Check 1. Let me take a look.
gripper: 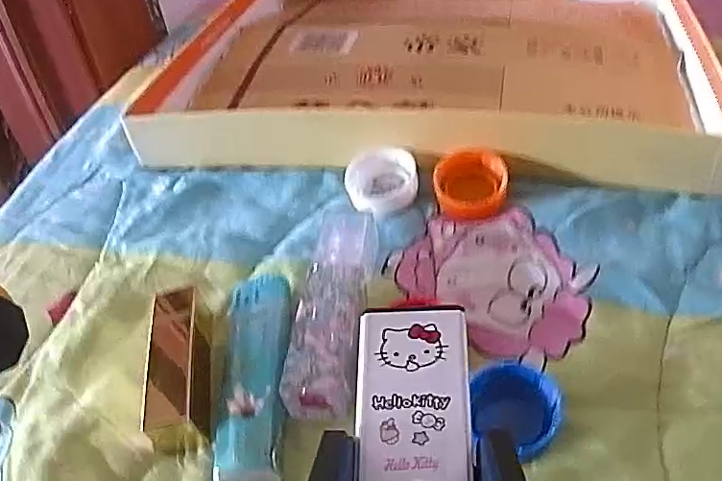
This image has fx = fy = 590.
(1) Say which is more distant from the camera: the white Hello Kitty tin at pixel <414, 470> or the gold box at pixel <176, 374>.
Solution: gold box
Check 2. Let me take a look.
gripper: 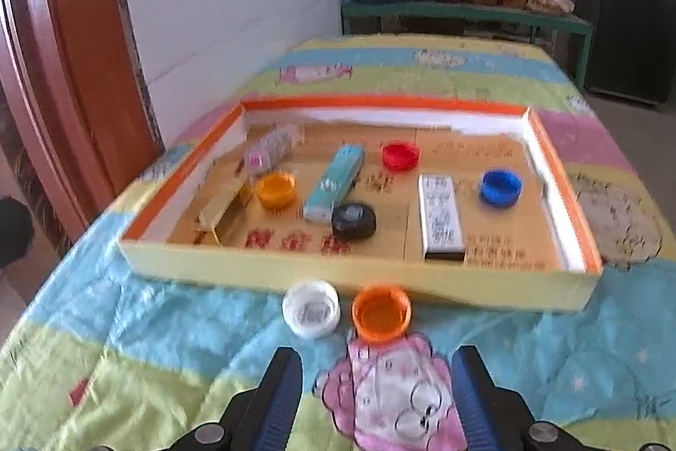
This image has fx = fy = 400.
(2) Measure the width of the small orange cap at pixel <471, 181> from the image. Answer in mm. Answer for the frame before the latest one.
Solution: 33
